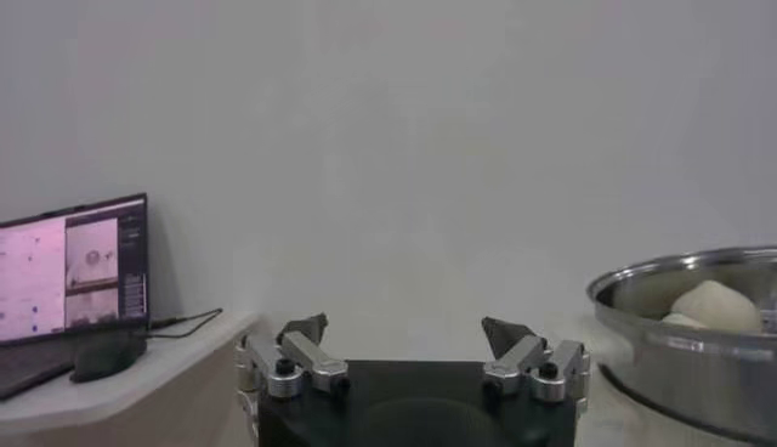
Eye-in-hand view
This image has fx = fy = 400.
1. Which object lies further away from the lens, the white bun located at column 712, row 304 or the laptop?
The laptop
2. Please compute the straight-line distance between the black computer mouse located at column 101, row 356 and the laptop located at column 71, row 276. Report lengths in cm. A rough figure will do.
Approx. 36 centimetres
